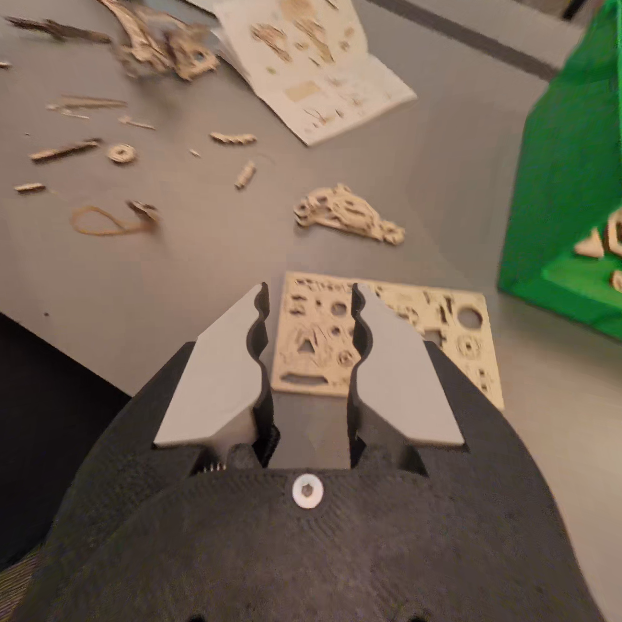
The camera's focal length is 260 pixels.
Determine whether the surface at (x=401, y=139) or the surface at (x=202, y=302) is closer to the camera.
the surface at (x=202, y=302)
Need depth of the surface at (x=553, y=179) from the camera.
roughly 20.2 centimeters
Tell me the distance from the camera to the surface at (x=112, y=399).
roughly 23.4 centimeters
Say the depth of the surface at (x=547, y=27).
roughly 40.3 centimeters
Report the point-to-point distance between the surface at (x=112, y=399) and the surface at (x=401, y=139).
roughly 38.4 centimeters
What's the depth of the surface at (x=618, y=537) in this frame?
roughly 16.7 centimeters
